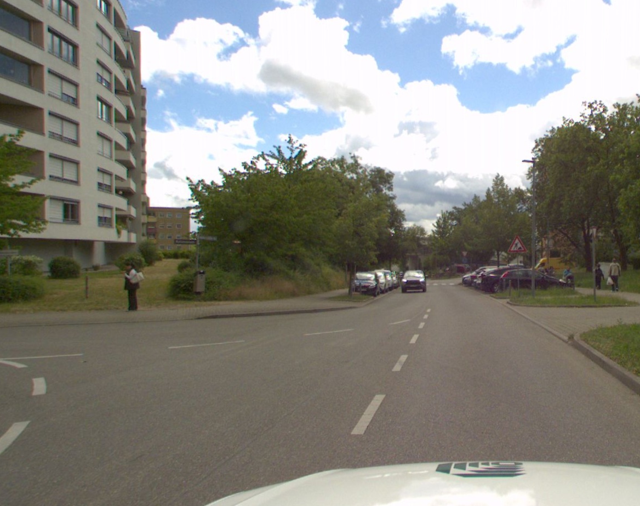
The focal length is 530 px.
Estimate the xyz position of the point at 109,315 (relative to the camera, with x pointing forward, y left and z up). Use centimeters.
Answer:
(1993, 639, -203)

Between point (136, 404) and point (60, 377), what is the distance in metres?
2.75

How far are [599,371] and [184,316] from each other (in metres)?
15.3

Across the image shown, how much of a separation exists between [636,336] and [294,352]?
6.05m

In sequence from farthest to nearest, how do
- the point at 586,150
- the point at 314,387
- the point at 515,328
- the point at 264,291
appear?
the point at 586,150 → the point at 264,291 → the point at 515,328 → the point at 314,387

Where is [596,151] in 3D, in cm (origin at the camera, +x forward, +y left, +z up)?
(4591, -2616, 969)

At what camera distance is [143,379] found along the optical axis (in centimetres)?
849

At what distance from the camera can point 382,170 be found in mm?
67287

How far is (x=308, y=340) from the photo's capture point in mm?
11859

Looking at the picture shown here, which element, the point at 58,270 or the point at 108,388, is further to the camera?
the point at 58,270

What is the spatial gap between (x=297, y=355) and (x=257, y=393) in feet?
9.22

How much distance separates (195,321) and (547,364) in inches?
515

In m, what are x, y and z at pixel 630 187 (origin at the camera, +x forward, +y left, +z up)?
(28.98, -18.86, 4.04)

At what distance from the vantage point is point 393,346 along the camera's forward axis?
10.2 meters

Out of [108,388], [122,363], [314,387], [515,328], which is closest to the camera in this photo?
[314,387]

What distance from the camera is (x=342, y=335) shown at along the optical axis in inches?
497

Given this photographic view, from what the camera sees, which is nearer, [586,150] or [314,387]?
[314,387]

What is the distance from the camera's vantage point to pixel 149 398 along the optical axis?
23.6 feet

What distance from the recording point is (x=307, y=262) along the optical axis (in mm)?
38466

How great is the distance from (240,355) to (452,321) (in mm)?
6592

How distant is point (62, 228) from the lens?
139 ft

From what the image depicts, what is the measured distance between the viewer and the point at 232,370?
8775mm

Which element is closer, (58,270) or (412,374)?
(412,374)
